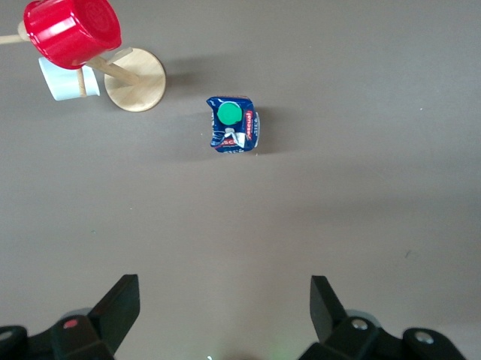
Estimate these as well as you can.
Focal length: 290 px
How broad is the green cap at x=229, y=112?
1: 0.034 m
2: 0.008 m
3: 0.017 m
1
